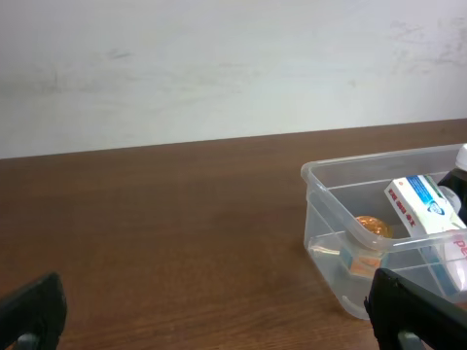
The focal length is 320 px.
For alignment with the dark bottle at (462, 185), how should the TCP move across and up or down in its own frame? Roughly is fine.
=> right 255 mm, down 81 mm
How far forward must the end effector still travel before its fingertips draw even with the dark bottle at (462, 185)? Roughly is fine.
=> 220 mm
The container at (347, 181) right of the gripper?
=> yep
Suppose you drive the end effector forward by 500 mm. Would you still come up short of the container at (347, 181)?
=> nope
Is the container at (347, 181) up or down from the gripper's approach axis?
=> down
